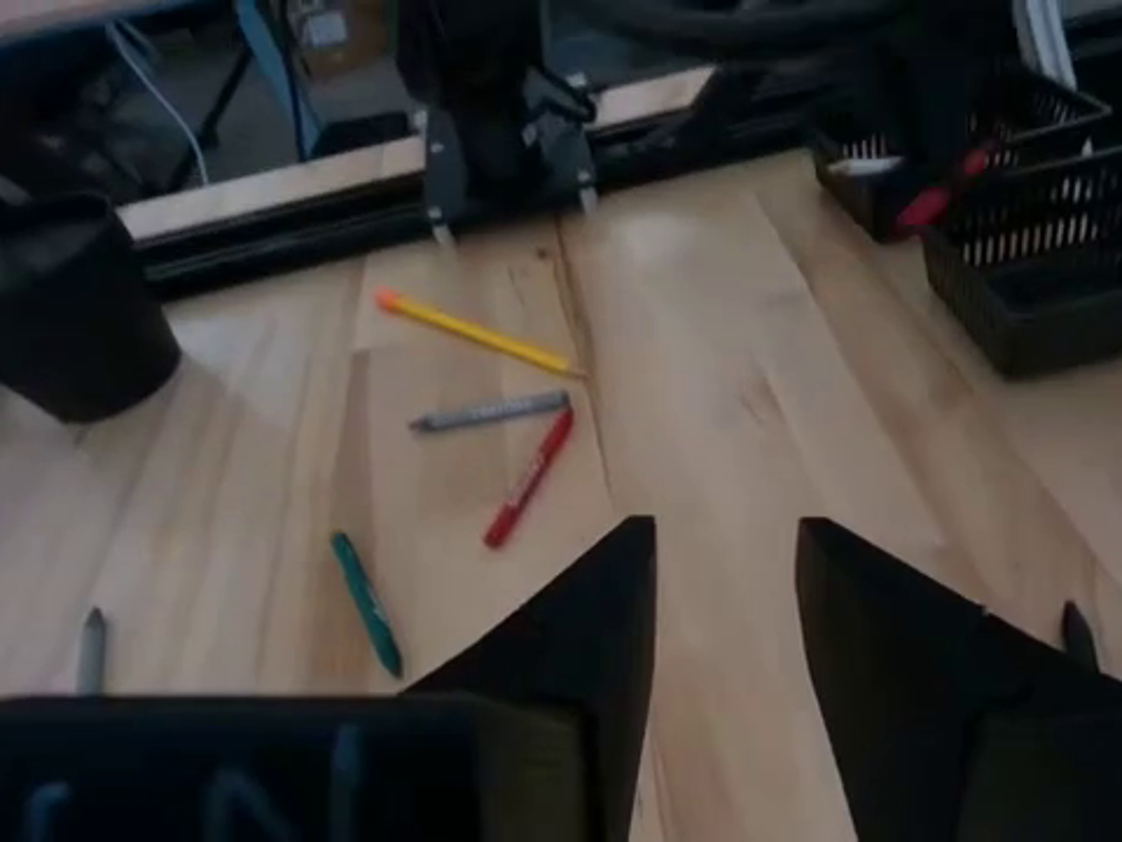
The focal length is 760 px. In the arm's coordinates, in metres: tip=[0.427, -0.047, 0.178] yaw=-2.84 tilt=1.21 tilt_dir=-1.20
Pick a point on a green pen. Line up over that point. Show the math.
Green pen: pixel (356, 581)
Where the gripper would land: below the image
Gap right in the image: about -0.181 m
Gap up in the image: about 0.139 m
Image right, in the arm's axes = (cos(yaw), sin(yaw)) = (cos(-2.84), sin(-2.84)) = (-0.955, -0.297)
Image up, in the arm's axes = (-sin(yaw), cos(yaw)) = (0.297, -0.955)
Move = gap right * image right + gap up * image up = -0.181 * (-0.955, -0.297) + 0.139 * (0.297, -0.955) = (0.214, -0.079) m
New position = tip + move = (0.427, -0.047) + (0.214, -0.079) = (0.641, -0.126) m
Distance to move = sqrt(0.214^2 + (-0.079)^2) = 0.228 m
Lined up before moving (within 0.02 m)? 0.228 >= 0.02, so no
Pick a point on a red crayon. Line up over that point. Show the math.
Red crayon: pixel (496, 534)
Where the gripper would land: below the image
Gap right in the image: about -0.119 m
Gap up in the image: about 0.159 m
Image right, in the arm's axes = (cos(yaw), sin(yaw)) = (cos(-2.84), sin(-2.84)) = (-0.955, -0.297)
Image up, in the arm's axes = (-sin(yaw), cos(yaw)) = (0.297, -0.955)
Move = gap right * image right + gap up * image up = -0.119 * (-0.955, -0.297) + 0.159 * (0.297, -0.955) = (0.161, -0.117) m
New position = tip + move = (0.427, -0.047) + (0.161, -0.117) = (0.588, -0.164) m
Distance to move = sqrt(0.161^2 + (-0.117)^2) = 0.199 m
Lined up before moving (within 0.02 m)? 0.199 >= 0.02, so no
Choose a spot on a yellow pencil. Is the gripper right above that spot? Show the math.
Yellow pencil: pixel (398, 305)
Where the gripper would land: below the image
Gap right in the image: about -0.216 m
Gap up in the image: about 0.352 m
Image right, in the arm's axes = (cos(yaw), sin(yaw)) = (cos(-2.84), sin(-2.84)) = (-0.955, -0.297)
Image up, in the arm's axes = (-sin(yaw), cos(yaw)) = (0.297, -0.955)
Move = gap right * image right + gap up * image up = -0.216 * (-0.955, -0.297) + 0.352 * (0.297, -0.955) = (0.311, -0.272) m
New position = tip + move = (0.427, -0.047) + (0.311, -0.272) = (0.738, -0.319) m
Distance to move = sqrt(0.311^2 + (-0.272)^2) = 0.413 m
Lined up (within 0.02 m)? 0.413 >= 0.02, so no
